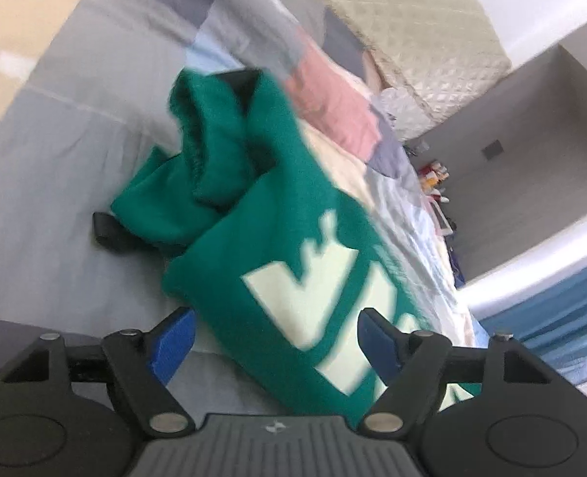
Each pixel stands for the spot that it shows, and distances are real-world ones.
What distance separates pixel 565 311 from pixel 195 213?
1.855m

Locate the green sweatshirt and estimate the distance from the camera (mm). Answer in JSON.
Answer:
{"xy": [277, 236], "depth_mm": 197}

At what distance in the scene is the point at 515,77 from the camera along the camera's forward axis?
97.0 centimetres

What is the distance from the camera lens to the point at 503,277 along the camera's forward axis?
1.211 m

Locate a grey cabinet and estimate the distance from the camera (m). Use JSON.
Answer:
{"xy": [569, 129], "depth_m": 1.032}

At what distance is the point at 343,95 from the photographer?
0.611 m

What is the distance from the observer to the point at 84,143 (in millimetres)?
250

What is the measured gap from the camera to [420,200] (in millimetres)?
858

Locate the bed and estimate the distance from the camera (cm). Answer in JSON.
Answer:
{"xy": [34, 167], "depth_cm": 20.6}

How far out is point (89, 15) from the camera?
11.71 inches

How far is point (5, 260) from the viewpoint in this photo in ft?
0.547

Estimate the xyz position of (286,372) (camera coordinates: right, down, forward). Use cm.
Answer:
(-0.4, 7.9, 20.7)

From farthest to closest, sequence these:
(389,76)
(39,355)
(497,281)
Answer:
(497,281) → (389,76) → (39,355)

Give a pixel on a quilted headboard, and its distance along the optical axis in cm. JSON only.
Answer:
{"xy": [399, 7], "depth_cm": 80.0}

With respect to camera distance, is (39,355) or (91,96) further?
(91,96)

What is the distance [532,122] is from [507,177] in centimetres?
24.0

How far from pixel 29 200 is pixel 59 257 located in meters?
0.045

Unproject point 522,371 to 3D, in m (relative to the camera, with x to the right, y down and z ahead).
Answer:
(0.060, 0.035, 0.077)

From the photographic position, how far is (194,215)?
0.691 ft

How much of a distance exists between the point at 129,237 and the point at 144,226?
0.041 meters

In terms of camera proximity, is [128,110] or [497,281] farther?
[497,281]
